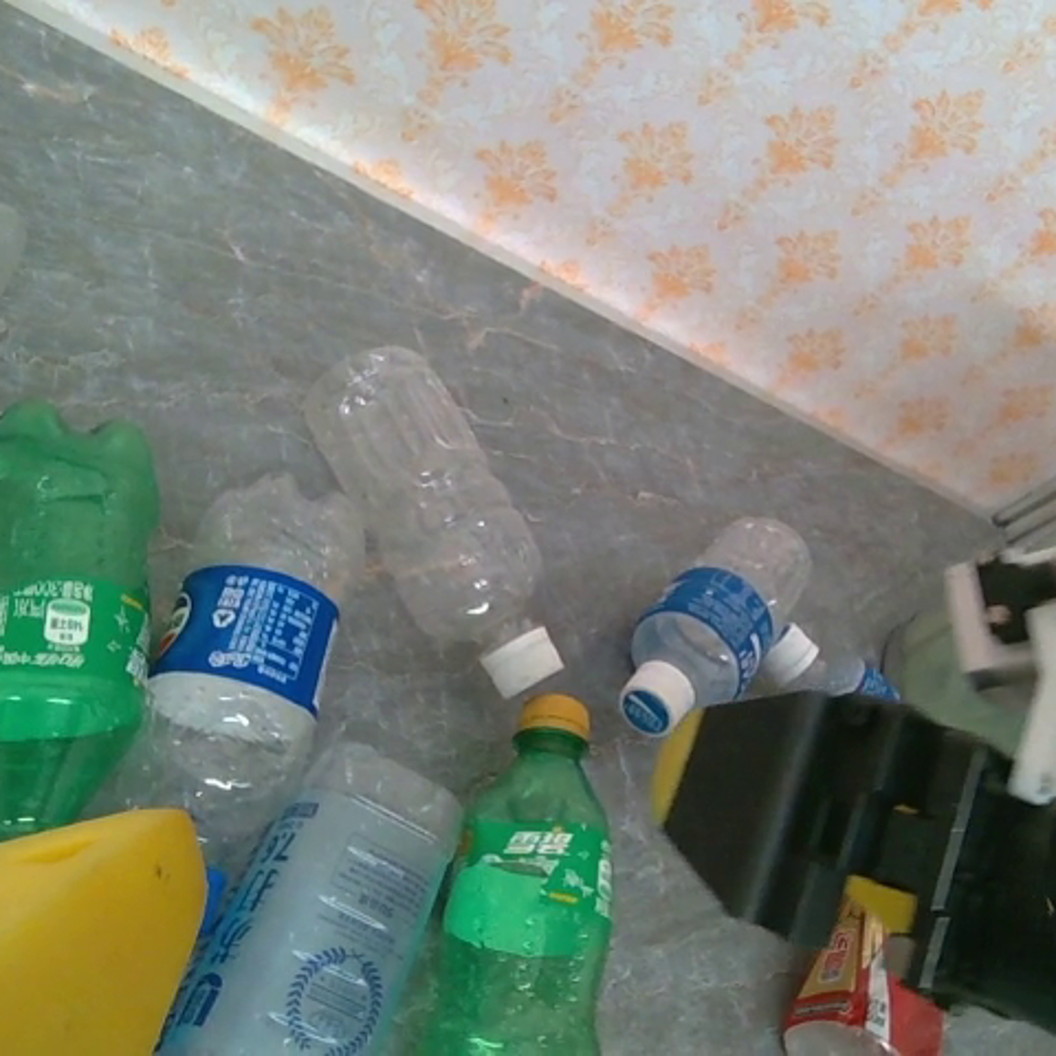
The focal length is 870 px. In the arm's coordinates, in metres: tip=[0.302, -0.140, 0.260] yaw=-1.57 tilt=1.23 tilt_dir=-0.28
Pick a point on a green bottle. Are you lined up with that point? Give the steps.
Green bottle: pixel (34, 636)
Where the gripper would land if it went straight down: below the picture
Error right in the picture ≈ -0.062 m
Error up in the picture ≈ 0.095 m
Picture right, in the arm's axes = (cos(yaw), sin(yaw)) = (cos(-1.57), sin(-1.57)) = (0.001, -1.000)
Picture up, in the arm's axes = (-sin(yaw), cos(yaw)) = (1.000, 0.001)
Move = error right * picture right + error up * picture up = -0.062 * (0.001, -1.000) + 0.095 * (1.000, 0.001) = (0.095, 0.062) m
Target = tip + move = (0.302, -0.140) + (0.095, 0.062) = (0.397, -0.078) m
Length of the move = sqrt(0.095^2 + 0.062^2) = 0.113 m
Lined up (within 0.02 m)? 0.113 >= 0.02, so no
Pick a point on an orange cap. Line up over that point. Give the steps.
Orange cap: pixel (562, 713)
Where the gripper would land if it went straight down: below the picture
Error right in the picture ≈ 0.123 m
Error up in the picture ≈ 0.135 m
Picture right, in the arm's axes = (cos(yaw), sin(yaw)) = (cos(-1.57), sin(-1.57)) = (0.001, -1.000)
Picture up, in the arm's axes = (-sin(yaw), cos(yaw)) = (1.000, 0.001)
Move = error right * picture right + error up * picture up = 0.123 * (0.001, -1.000) + 0.135 * (1.000, 0.001) = (0.135, -0.123) m
Target = tip + move = (0.302, -0.140) + (0.135, -0.123) = (0.437, -0.263) m
Length of the move = sqrt(0.135^2 + (-0.123)^2) = 0.183 m
Already lined up (within 0.02 m)? 0.183 >= 0.02, so no
